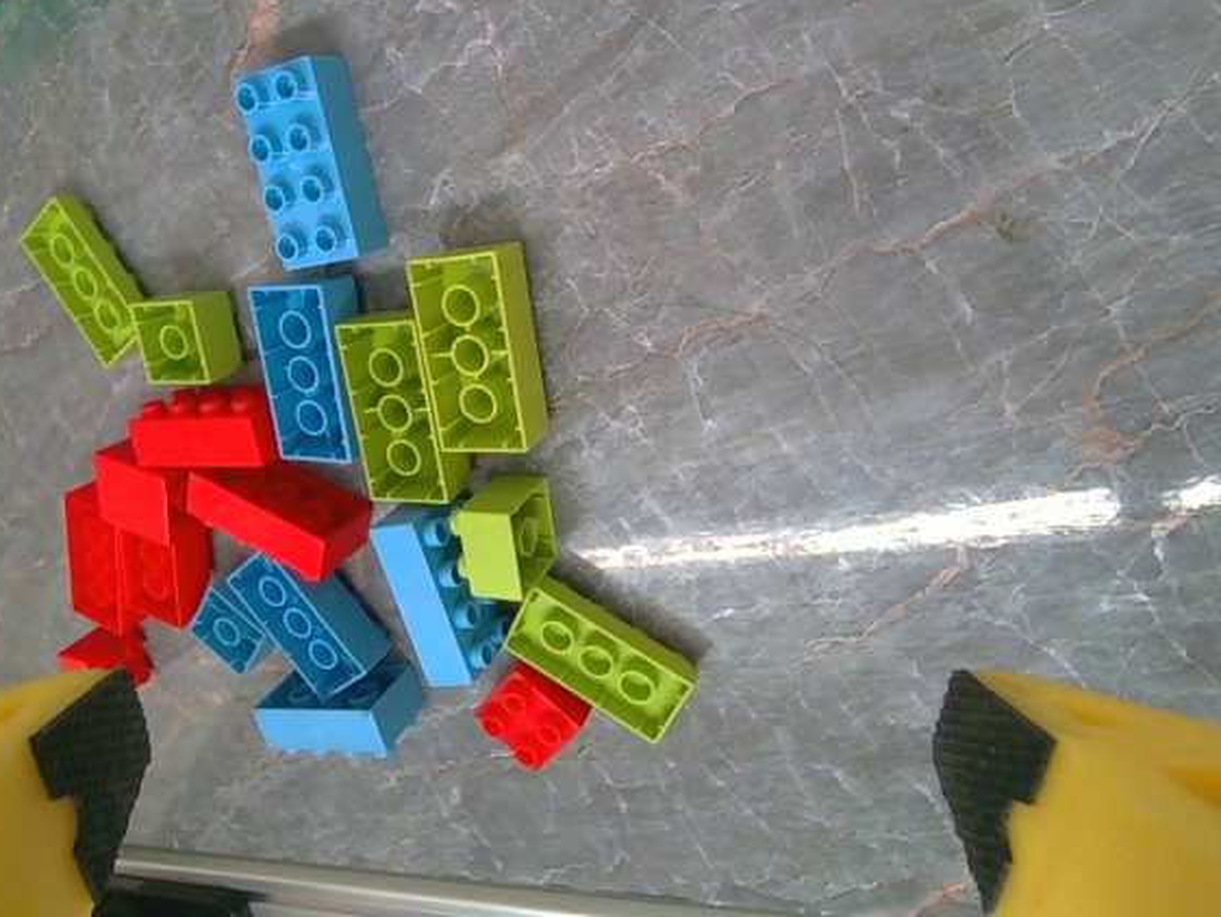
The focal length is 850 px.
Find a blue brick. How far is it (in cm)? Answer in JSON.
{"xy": [320, 624], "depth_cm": 33.8}
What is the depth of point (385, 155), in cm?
28.2
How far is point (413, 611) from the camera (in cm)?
29.7
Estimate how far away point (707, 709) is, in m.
0.299
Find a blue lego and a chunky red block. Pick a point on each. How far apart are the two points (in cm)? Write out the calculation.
Blue lego: pixel (305, 144), depth ≈ 27.9 cm
Chunky red block: pixel (529, 711), depth ≈ 30.7 cm
Difference in the image plane ≈ 21.1 cm
Depth difference = 30.7 − 27.9 = 2.8 cm
Distance = √(difference in the image plane² + depth difference²) = √(21.1² + 2.8²) = 21.3 cm
